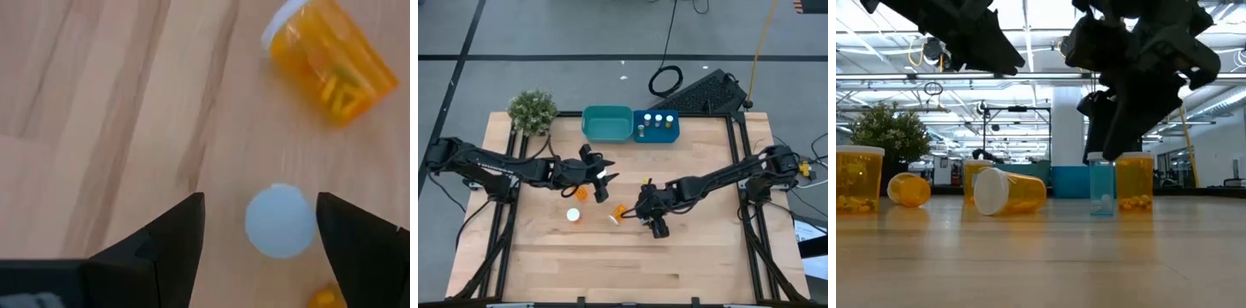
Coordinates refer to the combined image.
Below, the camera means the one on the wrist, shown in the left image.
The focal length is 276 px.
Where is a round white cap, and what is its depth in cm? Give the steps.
Pixel: (280, 221)
Endpoints: (245, 220), (315, 220)
Apparent size = 315 − 245 = 70 px
True size ≈ 2.6 cm
Distance from the camera = focal length × true size / apparent size = 276 × 2.6 / 70 = 10.3 cm
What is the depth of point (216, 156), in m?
0.169
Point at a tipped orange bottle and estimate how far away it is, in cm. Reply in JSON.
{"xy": [332, 56], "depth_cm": 14.1}
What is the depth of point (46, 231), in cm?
16.8
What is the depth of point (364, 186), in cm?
16.1
